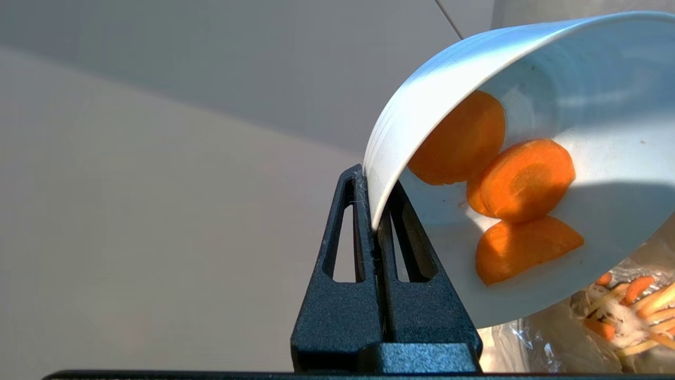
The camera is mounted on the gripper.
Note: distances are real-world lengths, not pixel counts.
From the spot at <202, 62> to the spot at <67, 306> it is 13.4 cm.
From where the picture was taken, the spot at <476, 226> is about 17.2 cm away.
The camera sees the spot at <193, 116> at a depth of 18.3 cm.
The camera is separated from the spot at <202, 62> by 18.4 cm.
